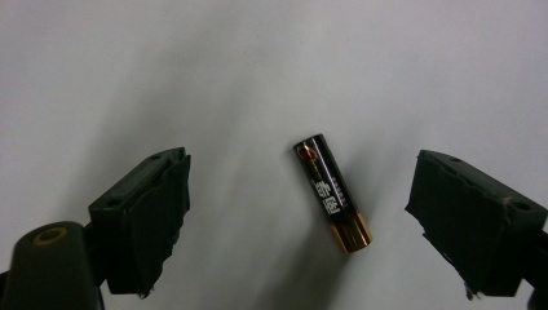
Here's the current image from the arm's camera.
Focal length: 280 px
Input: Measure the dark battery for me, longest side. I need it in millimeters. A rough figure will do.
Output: 48 mm
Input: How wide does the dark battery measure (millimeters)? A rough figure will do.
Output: 12 mm
